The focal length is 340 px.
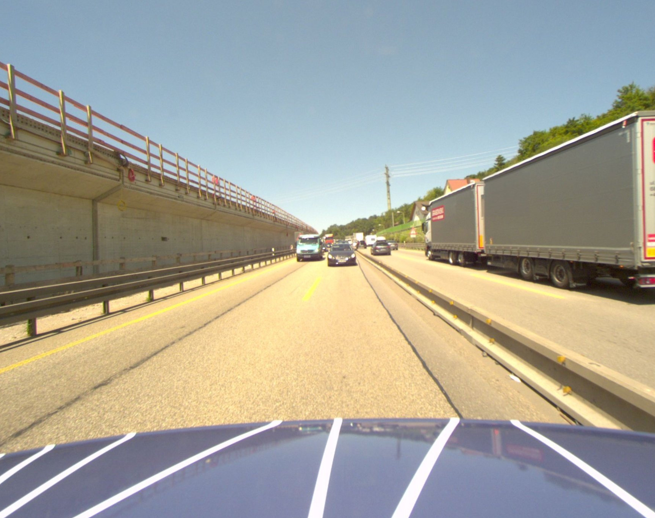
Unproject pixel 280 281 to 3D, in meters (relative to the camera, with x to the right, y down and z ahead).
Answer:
(-2.08, 0.97, 15.46)

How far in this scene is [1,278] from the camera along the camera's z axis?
8.46 metres

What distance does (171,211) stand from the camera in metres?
18.7

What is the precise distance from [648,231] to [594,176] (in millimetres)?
2019

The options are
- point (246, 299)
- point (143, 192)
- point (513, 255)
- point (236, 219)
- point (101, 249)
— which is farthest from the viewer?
point (236, 219)

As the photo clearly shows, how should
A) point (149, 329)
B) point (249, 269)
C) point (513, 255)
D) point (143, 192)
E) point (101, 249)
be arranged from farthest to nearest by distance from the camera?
point (249, 269) → point (143, 192) → point (101, 249) → point (513, 255) → point (149, 329)

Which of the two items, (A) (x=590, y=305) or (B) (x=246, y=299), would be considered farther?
(B) (x=246, y=299)

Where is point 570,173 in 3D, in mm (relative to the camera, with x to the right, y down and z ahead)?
(6372, -2239, 8735)

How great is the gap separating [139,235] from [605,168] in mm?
17448

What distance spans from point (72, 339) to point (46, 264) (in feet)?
20.9

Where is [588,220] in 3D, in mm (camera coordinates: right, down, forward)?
(6376, -946, 8167)

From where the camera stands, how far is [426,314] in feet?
25.5

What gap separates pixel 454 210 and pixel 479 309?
1127cm

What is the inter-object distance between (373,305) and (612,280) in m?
5.67

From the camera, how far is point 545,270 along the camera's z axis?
34.1ft

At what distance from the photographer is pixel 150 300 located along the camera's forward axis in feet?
34.8

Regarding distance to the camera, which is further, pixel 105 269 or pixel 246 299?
pixel 105 269

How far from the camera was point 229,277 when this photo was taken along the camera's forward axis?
1884 centimetres

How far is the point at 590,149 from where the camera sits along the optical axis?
7985 millimetres

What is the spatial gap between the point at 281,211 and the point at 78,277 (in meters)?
35.5

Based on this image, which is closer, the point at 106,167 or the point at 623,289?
the point at 623,289

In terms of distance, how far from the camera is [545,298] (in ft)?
29.7

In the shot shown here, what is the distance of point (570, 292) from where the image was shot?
9.69 meters
